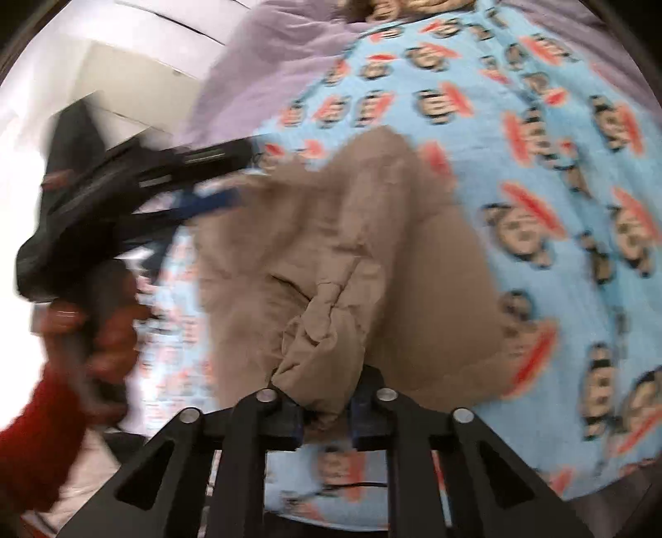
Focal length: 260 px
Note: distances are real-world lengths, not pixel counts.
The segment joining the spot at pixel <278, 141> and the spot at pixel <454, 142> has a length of 12.8 in.
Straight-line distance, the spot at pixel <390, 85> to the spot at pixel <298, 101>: 8.7 in.
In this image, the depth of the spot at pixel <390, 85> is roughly 11.0 in.
